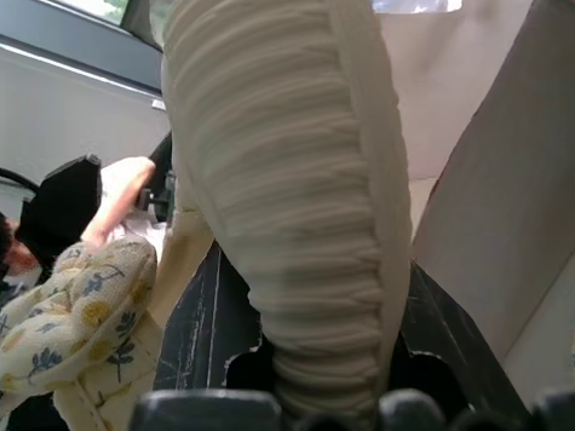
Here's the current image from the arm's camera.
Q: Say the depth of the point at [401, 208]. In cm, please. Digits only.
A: 6.1
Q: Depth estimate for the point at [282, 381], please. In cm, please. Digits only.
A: 6.3
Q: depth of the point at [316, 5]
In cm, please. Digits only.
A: 6.1
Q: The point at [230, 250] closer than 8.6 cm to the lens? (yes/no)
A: yes
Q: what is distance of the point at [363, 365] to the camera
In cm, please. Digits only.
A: 6.0
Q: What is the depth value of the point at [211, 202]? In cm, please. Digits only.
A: 6.6
